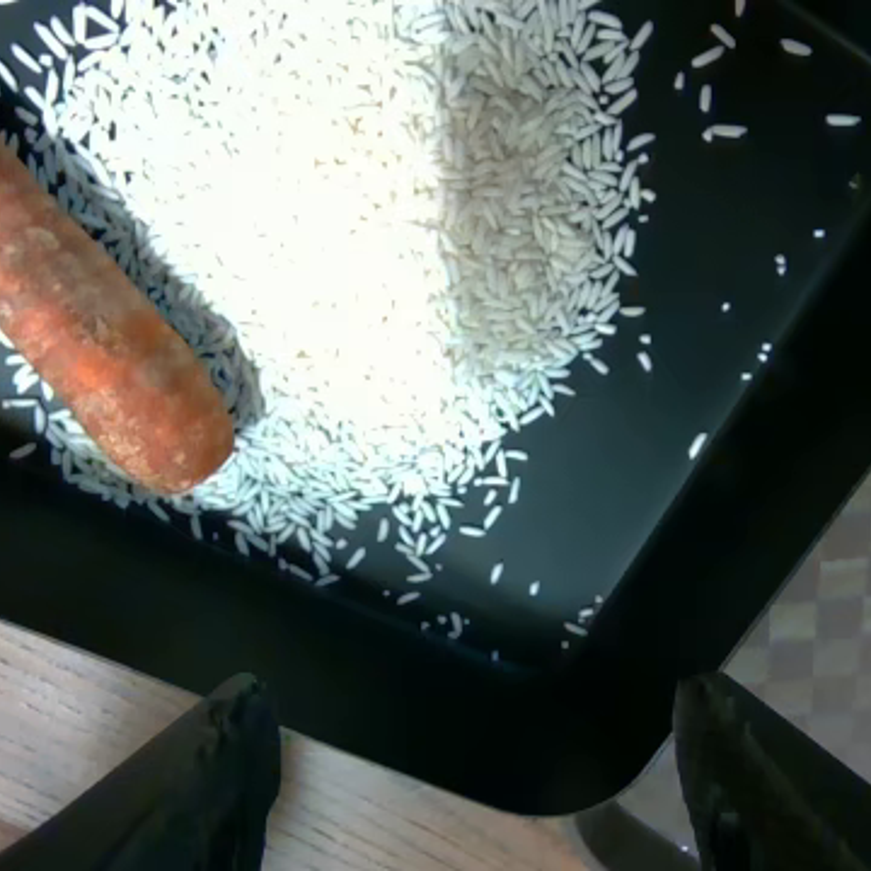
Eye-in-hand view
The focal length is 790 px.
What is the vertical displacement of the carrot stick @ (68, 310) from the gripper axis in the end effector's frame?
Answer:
Just 28 millimetres up.
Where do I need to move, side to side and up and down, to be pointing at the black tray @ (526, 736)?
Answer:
15 millimetres to the right and 84 millimetres down, roughly.
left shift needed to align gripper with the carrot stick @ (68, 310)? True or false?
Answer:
True.
